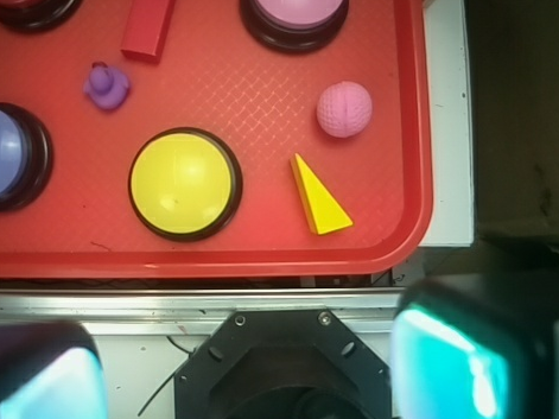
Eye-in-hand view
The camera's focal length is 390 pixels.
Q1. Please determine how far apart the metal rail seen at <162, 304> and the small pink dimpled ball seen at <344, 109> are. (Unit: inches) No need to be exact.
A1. around 8 in

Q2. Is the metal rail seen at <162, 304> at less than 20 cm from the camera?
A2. no

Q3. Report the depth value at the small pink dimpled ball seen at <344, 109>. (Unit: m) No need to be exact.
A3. around 0.28 m

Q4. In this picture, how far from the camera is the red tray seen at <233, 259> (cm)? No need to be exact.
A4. around 30 cm

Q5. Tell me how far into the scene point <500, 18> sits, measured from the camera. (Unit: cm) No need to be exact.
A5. around 33 cm

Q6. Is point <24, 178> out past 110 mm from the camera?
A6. yes

